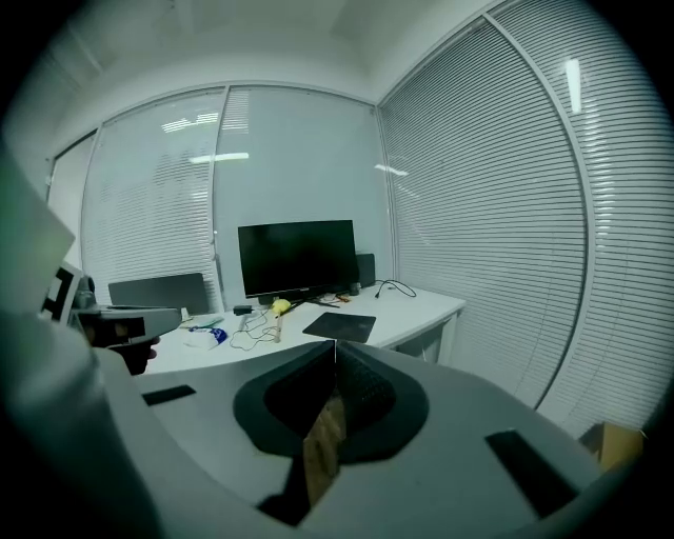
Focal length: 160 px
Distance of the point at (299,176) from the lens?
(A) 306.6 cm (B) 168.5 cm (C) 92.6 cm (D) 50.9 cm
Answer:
C
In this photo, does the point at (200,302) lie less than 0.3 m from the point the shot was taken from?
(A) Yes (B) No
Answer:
B
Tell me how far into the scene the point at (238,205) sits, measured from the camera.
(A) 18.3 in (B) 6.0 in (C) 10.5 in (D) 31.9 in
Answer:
D
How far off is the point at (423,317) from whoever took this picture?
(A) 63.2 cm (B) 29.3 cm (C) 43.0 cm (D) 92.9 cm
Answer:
A
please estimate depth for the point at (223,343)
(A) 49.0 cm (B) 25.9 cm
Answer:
A
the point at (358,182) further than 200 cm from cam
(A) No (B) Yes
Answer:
A
